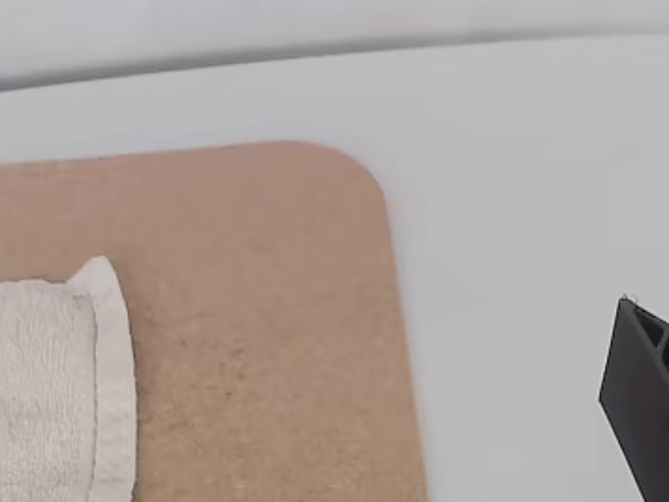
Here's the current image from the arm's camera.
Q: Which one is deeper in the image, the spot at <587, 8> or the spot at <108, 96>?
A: The spot at <587, 8>
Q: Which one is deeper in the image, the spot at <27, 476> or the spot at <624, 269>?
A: The spot at <624, 269>
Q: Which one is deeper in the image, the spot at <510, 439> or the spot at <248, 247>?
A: The spot at <248, 247>
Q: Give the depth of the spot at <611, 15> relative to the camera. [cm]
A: 79.1 centimeters
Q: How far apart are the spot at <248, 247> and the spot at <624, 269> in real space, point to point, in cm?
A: 14.1 centimeters
